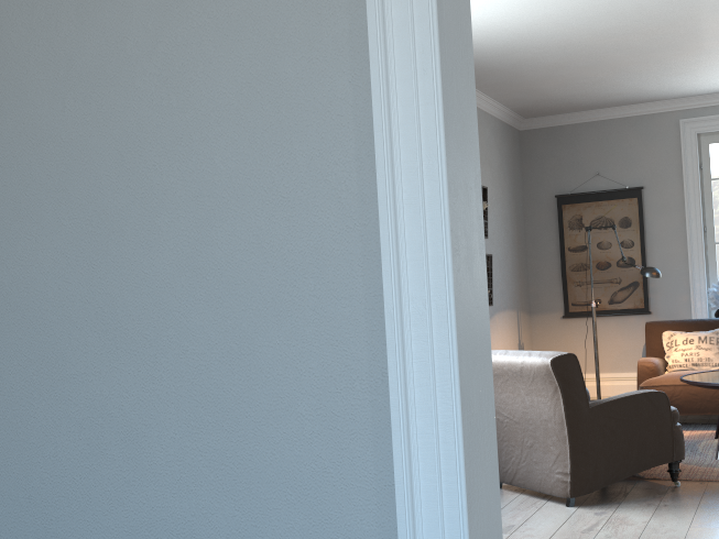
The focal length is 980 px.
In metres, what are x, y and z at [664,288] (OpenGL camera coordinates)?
(2.70, -0.17, -8.63)

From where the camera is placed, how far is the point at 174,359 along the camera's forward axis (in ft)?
6.93

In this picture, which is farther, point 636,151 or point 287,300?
point 636,151

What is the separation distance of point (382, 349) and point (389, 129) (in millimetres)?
428

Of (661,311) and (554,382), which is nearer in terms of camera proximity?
(554,382)

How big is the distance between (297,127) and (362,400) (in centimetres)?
57

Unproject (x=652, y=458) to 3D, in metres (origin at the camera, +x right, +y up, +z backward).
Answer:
(1.56, -1.01, -5.17)

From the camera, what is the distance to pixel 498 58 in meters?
6.75

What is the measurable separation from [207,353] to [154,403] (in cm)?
18

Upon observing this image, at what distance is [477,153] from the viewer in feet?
6.72

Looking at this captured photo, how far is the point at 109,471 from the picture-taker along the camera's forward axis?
218 centimetres

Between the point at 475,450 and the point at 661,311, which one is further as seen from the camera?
the point at 661,311

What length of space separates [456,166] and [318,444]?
62 cm

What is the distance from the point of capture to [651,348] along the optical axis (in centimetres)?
807

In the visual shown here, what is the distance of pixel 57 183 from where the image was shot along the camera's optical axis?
2.25m

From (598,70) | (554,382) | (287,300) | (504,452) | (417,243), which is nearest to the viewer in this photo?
(417,243)

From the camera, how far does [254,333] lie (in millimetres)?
2033

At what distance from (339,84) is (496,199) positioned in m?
6.45

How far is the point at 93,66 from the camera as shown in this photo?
7.25ft

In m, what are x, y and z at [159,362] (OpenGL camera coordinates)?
(-0.44, -0.20, -2.13)

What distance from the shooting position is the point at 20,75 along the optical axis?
229cm

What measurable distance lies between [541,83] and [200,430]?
605 cm

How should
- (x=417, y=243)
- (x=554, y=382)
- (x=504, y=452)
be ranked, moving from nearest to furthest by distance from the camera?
(x=417, y=243) < (x=554, y=382) < (x=504, y=452)
